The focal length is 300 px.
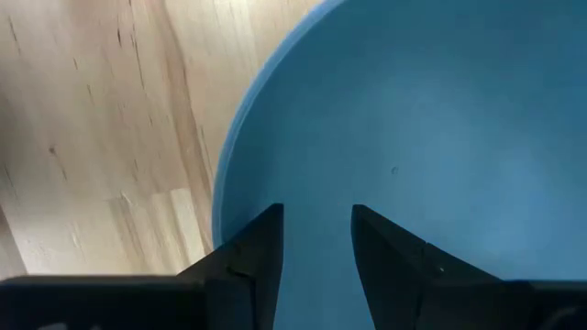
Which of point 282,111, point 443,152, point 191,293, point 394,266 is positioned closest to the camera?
point 191,293

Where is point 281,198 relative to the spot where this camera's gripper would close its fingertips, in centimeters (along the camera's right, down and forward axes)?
(-1.7, -0.5, 2.4)

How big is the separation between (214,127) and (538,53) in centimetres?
15.4

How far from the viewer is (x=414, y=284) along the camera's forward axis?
6.1 cm

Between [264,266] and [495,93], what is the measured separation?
14.0cm

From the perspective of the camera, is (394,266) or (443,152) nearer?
(394,266)

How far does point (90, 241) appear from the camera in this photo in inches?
5.87

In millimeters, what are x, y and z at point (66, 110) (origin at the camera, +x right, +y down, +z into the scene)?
(-106, -26, 135)

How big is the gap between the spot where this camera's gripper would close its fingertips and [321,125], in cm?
4.6

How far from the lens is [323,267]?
0.146m

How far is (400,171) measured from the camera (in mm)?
150

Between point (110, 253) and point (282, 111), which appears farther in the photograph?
point (110, 253)

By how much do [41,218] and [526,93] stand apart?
9.60 inches

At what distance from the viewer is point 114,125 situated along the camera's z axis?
0.456ft

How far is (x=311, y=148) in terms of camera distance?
0.136 meters

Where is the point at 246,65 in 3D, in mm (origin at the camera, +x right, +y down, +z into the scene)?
(-23, -48, 139)

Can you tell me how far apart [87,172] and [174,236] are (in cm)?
5.1

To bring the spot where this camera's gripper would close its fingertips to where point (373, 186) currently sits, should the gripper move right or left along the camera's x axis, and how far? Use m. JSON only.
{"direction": "right", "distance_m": 0.029}

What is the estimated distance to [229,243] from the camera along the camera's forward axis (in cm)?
7.4

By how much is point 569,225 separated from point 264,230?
6.64 inches

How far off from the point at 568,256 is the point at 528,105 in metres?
0.083

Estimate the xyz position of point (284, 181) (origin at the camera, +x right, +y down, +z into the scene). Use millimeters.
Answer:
(-5, 6, 134)

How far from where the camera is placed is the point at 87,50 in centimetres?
13.1

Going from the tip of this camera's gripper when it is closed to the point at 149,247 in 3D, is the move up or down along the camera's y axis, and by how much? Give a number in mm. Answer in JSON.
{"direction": "down", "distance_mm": 23}

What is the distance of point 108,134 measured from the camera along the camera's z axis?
5.49 inches

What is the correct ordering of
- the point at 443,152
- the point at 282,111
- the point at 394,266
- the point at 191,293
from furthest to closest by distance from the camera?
the point at 443,152 → the point at 282,111 → the point at 394,266 → the point at 191,293
